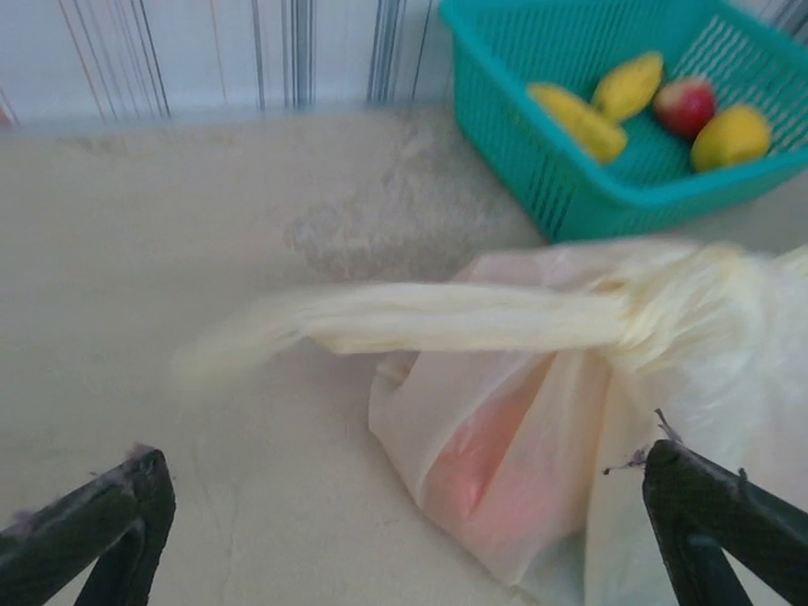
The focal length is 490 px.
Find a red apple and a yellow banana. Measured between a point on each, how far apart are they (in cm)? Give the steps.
Red apple: at (686, 101), depth ≈ 50.8 cm
Yellow banana: at (624, 94), depth ≈ 49.8 cm
Offset in the image plane ≈ 7.0 cm
Depth offset = 50.8 − 49.8 = 1.0 cm
Straight-line distance = √(offset in the image plane² + depth offset²) = √(7.0² + 1.0²) = 7.1 cm
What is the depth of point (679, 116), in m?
0.51
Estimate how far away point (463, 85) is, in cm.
43.2
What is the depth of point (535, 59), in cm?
49.8
